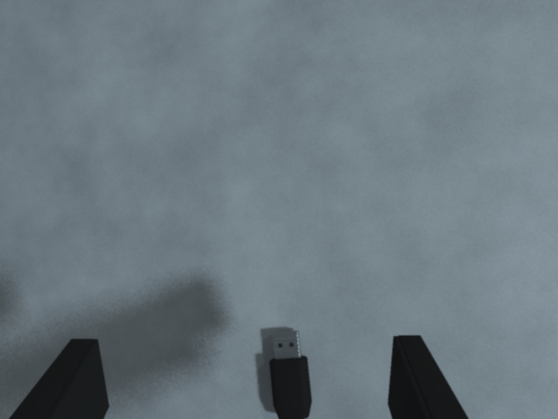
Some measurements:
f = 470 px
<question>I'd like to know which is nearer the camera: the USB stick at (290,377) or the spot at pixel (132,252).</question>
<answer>The USB stick at (290,377)</answer>
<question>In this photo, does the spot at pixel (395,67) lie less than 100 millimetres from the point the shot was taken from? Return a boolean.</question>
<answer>False</answer>
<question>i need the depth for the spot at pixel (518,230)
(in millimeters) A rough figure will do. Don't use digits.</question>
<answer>Two hundred ten millimetres</answer>
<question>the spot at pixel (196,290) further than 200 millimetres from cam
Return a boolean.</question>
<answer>True</answer>
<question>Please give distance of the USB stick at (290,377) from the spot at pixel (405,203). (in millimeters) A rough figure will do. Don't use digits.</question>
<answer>Ninety-six millimetres</answer>
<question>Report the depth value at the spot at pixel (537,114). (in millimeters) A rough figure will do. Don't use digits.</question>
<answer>Two hundred fifteen millimetres</answer>
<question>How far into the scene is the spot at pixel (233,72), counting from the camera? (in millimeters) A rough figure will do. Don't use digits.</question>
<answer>Two hundred fifty millimetres</answer>
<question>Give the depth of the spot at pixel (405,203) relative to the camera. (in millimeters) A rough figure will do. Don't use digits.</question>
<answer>Two hundred twenty-two millimetres</answer>
